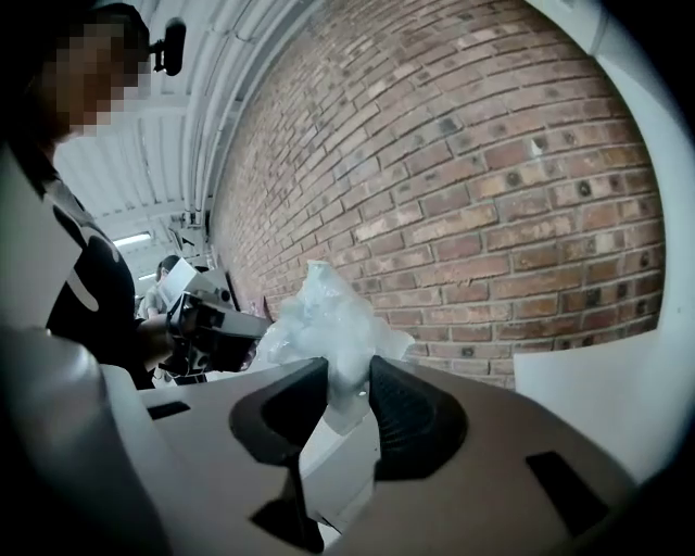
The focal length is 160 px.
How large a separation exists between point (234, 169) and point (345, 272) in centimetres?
153.4

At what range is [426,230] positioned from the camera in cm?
39.9

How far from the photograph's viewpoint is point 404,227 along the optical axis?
43.8cm

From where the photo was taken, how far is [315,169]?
582 mm

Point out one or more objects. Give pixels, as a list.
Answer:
- wad (327, 319)

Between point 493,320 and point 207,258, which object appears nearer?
point 493,320

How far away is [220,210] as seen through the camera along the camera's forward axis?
1733 millimetres

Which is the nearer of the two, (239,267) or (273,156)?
(273,156)

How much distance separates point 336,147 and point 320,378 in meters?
0.66

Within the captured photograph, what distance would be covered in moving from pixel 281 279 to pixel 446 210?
0.93 m

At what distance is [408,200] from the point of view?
40.6 cm

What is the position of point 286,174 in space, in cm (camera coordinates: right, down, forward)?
(-30.5, -50.9, 70.4)

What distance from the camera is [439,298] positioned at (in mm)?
419

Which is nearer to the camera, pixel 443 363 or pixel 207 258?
pixel 443 363

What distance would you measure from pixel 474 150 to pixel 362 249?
42.0 centimetres

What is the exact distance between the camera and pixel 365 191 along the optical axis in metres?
0.48

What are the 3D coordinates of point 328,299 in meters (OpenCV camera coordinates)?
(-0.015, 0.017, 0.124)

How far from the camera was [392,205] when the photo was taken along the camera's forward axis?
1.438 ft
